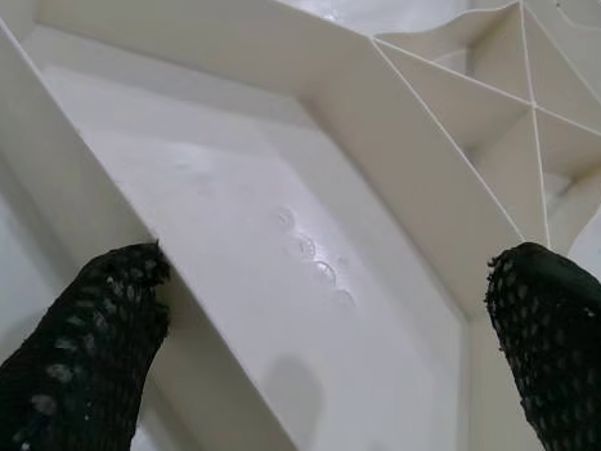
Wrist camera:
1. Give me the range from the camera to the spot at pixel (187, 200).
0.139m
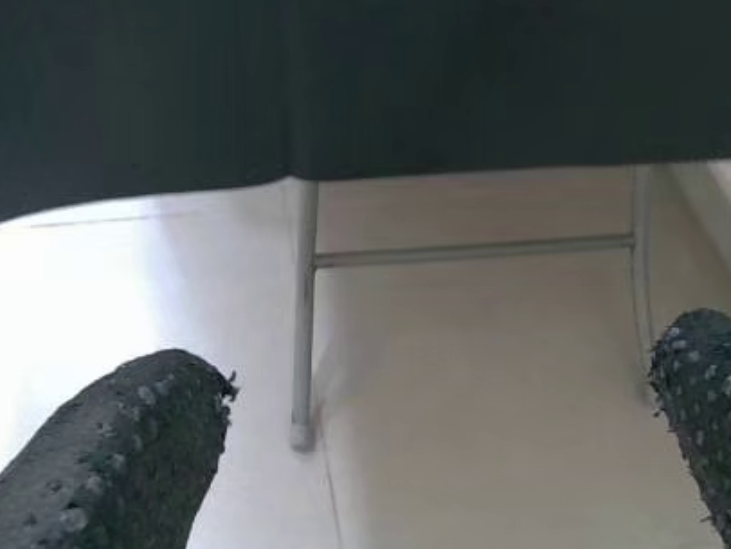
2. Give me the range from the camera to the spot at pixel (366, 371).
0.952m
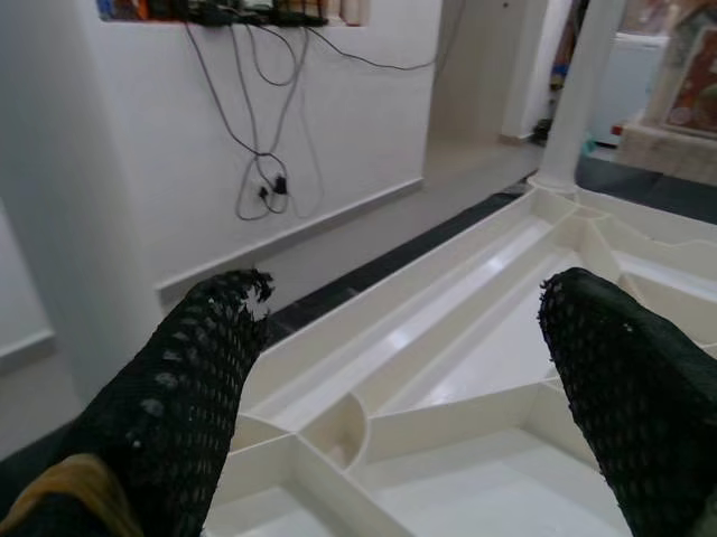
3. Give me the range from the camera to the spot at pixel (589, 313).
0.079m
